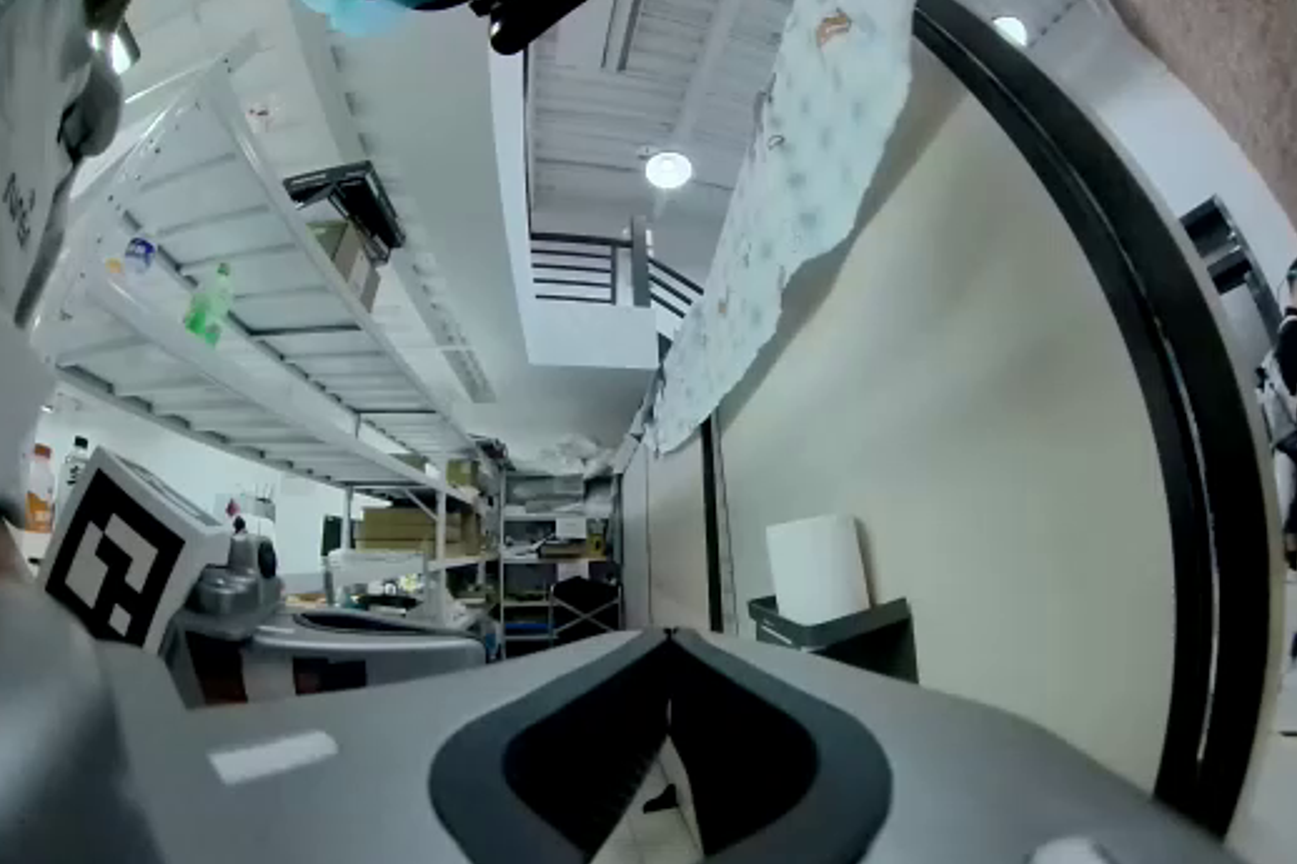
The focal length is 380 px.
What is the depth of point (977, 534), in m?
0.226
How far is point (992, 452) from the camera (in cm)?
21.4
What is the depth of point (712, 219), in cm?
391.1
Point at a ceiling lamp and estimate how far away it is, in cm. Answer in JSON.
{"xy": [667, 171], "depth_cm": 356.1}
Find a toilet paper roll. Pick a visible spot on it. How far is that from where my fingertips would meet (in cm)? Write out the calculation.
Where the fingertips would meet: at (658, 626), depth ≈ 10.7 cm
Toilet paper roll: at (817, 567), depth ≈ 34.4 cm
Ahead = object depth − fingertip depth = 34.4 − 10.7 = 23.7 cm
Right of the fingertips ≈ 13.8 cm
Down from the fingertips ≈ 6.1 cm
Straight-line distance = √(ahead² + right² + down²) = √(23.7² + 13.8² + 6.1²) = 28.1 cm
